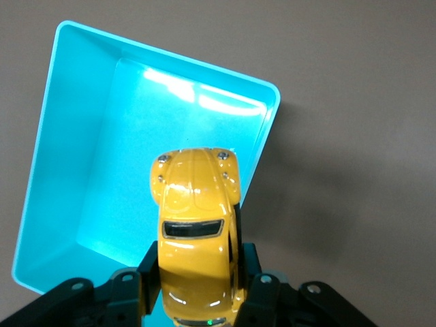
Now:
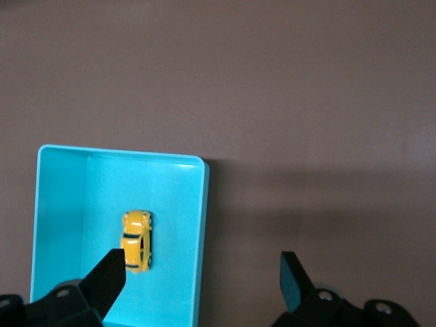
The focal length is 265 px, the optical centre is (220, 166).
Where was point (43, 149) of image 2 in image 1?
[63, 27]
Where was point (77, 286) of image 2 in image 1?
on the gripper
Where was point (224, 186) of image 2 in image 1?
[285, 141]
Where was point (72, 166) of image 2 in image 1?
[97, 67]
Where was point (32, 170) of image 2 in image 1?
[47, 63]
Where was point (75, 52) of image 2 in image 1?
out of view
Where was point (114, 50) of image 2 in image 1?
out of view
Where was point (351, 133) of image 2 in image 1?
out of view
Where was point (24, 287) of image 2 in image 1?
[21, 200]
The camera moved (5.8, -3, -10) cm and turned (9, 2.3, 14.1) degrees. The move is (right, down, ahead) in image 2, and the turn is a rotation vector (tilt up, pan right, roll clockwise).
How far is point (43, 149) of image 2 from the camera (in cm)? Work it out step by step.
Match in image 1: (63, 27)
Lens distortion: small
With the camera's turn undone = (63, 27) rotated by (-9, -2.3, -14.1) degrees = (34, 114)
Disparity in y = 114 - 149 = -35 px
Pixels from centre = 114 - 166 = -52 px
Depth = (focal length * move down - pixels from centre * move ahead) / disparity = (265 * (-3) - (-52) * (-10)) / (-35) = (-795 - 520) / (-35) = -1315 / (-35) = 37.6 cm
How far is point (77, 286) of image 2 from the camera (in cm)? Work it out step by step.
Match in image 1: it moves with the camera, so can't triangulate
Depth ~ 11.3 cm
